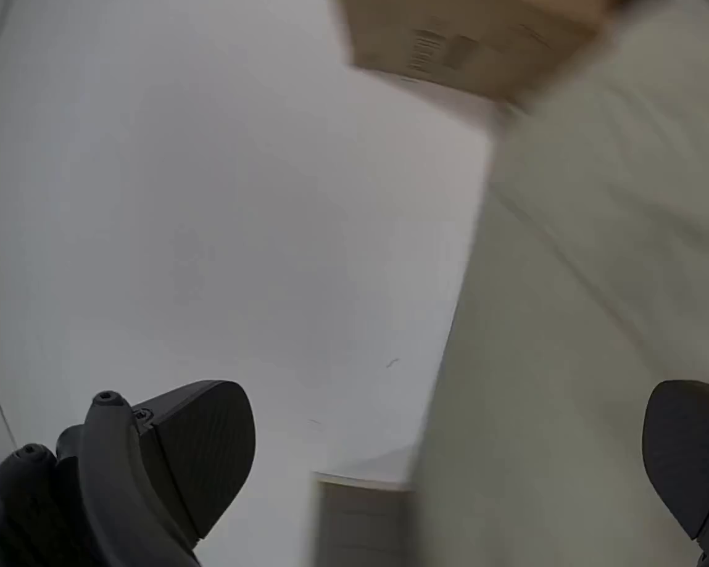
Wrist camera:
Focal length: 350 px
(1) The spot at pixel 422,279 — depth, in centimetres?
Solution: 111
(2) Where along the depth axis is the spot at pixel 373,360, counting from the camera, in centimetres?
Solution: 121
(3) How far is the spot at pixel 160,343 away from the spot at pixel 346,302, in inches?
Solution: 31
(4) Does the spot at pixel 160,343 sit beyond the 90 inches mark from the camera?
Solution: Nope
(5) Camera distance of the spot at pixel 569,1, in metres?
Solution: 0.34
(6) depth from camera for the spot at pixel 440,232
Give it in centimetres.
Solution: 106
